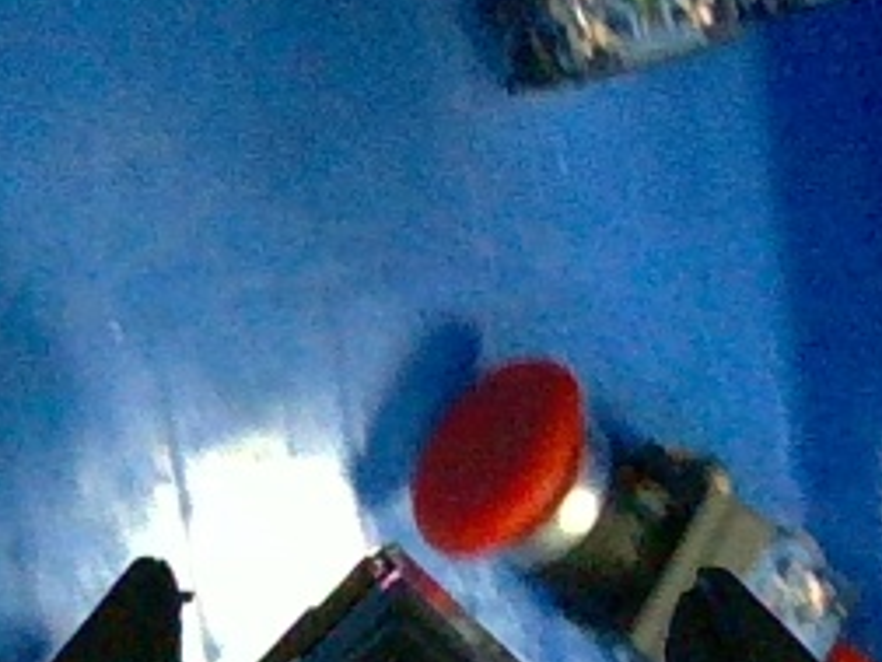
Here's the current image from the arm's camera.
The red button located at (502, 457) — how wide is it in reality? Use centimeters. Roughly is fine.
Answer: around 4 centimeters
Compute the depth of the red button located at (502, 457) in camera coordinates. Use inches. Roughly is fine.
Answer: around 9 inches
